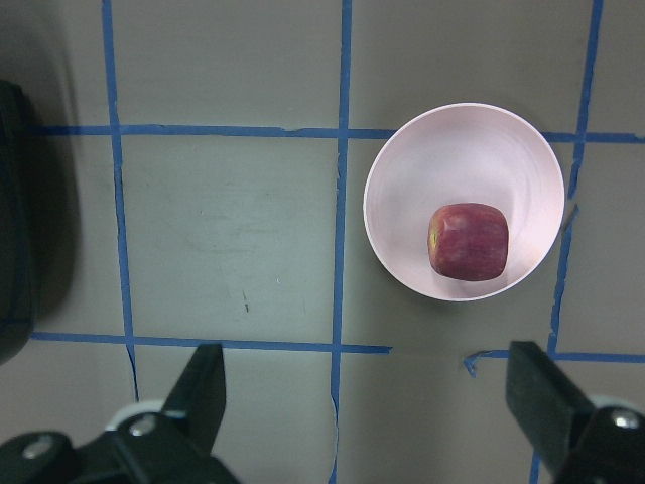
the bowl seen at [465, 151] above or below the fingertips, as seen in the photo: above
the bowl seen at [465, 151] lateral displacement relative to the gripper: right: 11.6 cm
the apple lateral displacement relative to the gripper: right: 10.3 cm
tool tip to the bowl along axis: 33.6 cm
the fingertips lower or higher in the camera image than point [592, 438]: higher
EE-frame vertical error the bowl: up: 6.1 cm
